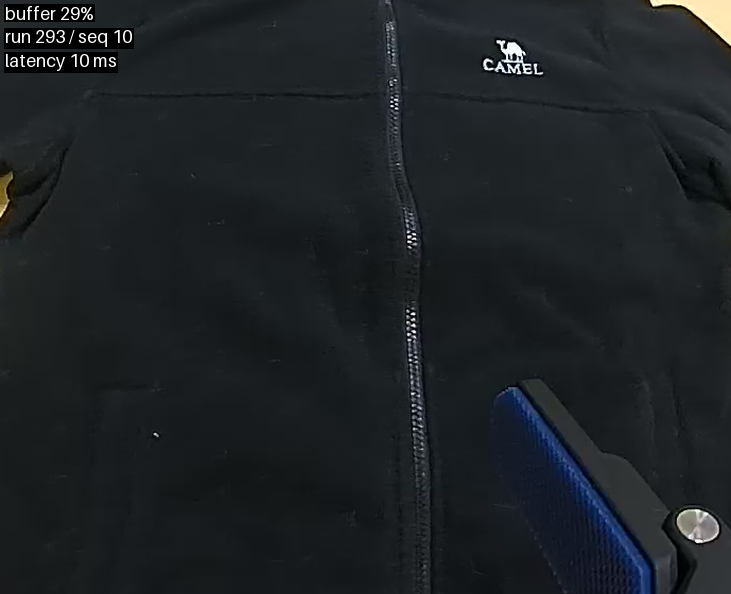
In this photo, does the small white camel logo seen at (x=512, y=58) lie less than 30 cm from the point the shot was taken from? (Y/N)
N

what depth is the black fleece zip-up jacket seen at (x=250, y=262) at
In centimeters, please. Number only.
39.1

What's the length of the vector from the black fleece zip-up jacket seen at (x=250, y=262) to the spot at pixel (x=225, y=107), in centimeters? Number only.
12.0

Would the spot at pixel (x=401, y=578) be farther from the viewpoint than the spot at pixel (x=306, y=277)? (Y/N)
N

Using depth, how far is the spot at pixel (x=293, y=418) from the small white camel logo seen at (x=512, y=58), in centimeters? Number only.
32.6

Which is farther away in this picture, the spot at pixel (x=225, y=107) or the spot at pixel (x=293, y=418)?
spot at pixel (x=225, y=107)

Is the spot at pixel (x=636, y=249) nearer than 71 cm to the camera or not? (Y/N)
Y

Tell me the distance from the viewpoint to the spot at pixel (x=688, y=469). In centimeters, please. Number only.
38.5

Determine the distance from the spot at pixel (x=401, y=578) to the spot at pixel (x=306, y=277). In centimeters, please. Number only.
18.4

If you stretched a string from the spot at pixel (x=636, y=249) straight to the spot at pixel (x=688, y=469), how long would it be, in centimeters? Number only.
15.5

